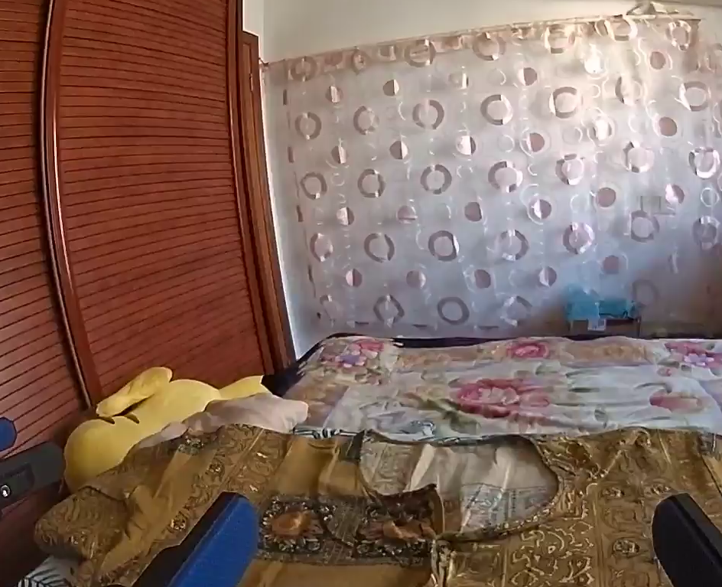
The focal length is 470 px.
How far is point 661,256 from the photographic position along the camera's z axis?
1.737m

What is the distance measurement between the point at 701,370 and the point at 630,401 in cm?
29.9

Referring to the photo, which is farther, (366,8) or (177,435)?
(366,8)

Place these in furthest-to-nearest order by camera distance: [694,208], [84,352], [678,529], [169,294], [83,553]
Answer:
[694,208] → [169,294] → [84,352] → [83,553] → [678,529]

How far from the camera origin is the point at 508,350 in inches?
55.34

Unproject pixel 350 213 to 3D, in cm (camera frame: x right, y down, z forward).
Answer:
(-5.7, -38.4, 226.9)

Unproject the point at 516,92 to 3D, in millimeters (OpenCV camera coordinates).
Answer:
(636, -909, 1868)

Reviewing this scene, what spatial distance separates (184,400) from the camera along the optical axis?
88.6 centimetres

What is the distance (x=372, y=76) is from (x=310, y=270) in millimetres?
1011

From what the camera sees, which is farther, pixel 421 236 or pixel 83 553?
pixel 421 236

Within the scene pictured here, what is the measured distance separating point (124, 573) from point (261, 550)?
0.406 feet

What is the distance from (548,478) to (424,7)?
7.294ft

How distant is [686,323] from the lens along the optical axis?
172.1cm

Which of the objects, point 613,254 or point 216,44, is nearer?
point 216,44

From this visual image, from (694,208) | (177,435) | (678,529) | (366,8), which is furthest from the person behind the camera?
(366,8)

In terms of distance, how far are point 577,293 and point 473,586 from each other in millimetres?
1895

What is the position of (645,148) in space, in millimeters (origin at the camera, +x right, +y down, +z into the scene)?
(1166, -670, 1681)

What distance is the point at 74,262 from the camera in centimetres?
86.6

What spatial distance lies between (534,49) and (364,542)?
82.19 inches

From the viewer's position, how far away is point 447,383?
126.4 centimetres

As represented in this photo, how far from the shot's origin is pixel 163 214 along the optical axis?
3.683 feet

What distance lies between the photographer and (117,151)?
970mm

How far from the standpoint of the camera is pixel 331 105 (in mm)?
2198
